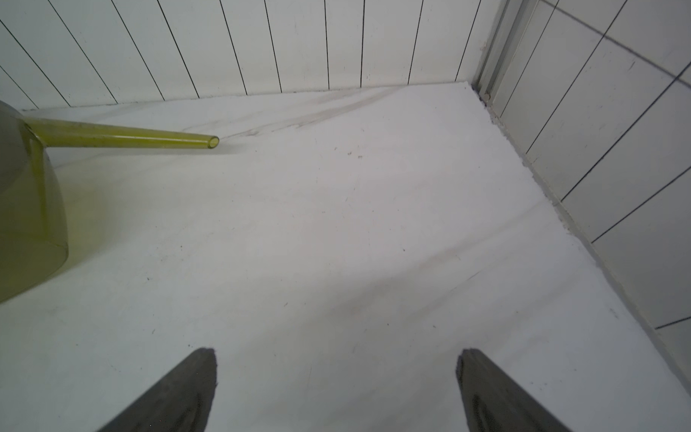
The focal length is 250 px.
1. Looking at this photo, is the surface at (634,122) or the surface at (359,105) farther from where the picture was taken? Use a full sentence.
Between the surface at (359,105) and the surface at (634,122), the one that lies farther from the camera is the surface at (359,105).
2. The surface at (392,257) or the surface at (363,117), which one's closer? Use a full sentence.
Of the surface at (392,257) and the surface at (363,117), the one nearer the lens is the surface at (392,257).
3. Is the surface at (290,337) located more distant from the camera compared to the surface at (341,236)?
No.
